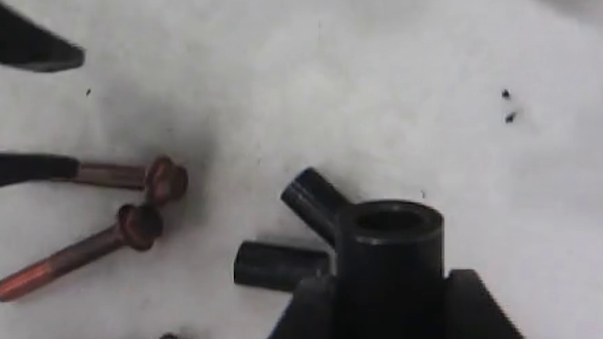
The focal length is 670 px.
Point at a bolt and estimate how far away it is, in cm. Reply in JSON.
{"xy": [137, 227], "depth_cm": 25.4}
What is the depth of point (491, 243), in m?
0.268
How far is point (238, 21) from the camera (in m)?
0.284
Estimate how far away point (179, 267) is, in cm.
27.8
